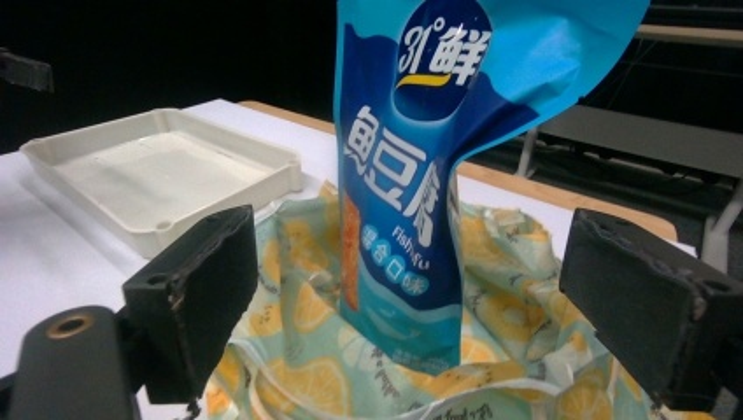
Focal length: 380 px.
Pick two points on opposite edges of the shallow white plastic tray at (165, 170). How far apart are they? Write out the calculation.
Actual span: about 24.6 cm
Edges: (74, 203), (288, 150)
Span in pixels = sqrt((288 - 74)^2 + (203 - 150)^2) = 220 px
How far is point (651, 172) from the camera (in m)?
1.939
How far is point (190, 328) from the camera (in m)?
0.066
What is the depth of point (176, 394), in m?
0.067
